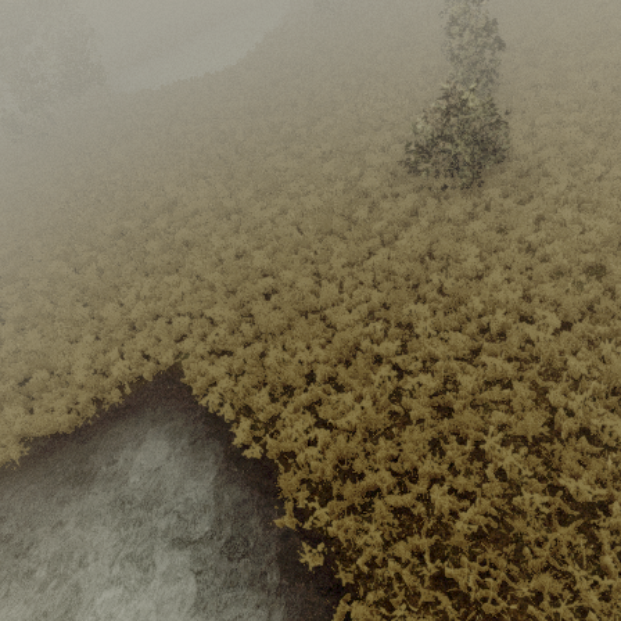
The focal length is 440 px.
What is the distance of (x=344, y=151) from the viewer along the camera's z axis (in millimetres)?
18591

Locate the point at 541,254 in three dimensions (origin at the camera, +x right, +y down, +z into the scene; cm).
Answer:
(586, -143, 1156)

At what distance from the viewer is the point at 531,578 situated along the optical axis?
22.0ft

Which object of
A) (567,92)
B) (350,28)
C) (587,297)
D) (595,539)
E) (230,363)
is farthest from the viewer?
(350,28)

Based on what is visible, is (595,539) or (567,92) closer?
(595,539)

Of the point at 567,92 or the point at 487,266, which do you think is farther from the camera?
the point at 567,92

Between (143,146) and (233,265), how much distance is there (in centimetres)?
1861

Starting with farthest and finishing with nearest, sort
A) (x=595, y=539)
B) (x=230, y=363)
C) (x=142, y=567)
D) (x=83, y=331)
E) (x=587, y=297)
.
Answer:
(x=83, y=331) → (x=230, y=363) → (x=587, y=297) → (x=142, y=567) → (x=595, y=539)

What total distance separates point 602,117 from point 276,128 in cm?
1432

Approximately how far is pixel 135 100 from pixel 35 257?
85.4 ft

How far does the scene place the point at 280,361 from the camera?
35.9ft

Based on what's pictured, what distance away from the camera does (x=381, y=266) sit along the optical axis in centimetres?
1285

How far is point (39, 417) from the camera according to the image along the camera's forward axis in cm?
1126

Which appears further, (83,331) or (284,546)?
(83,331)

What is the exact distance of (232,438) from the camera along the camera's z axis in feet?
32.9

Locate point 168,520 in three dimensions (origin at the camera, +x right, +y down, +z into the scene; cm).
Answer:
(-297, 437, 905)

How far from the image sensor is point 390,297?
11.7m

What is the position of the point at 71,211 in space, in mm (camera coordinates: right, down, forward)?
(-12685, -5236, 23093)

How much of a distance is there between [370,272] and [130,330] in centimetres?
790

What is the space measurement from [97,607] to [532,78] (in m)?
23.5

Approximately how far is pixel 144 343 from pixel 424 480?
872cm

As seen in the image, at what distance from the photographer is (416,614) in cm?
672
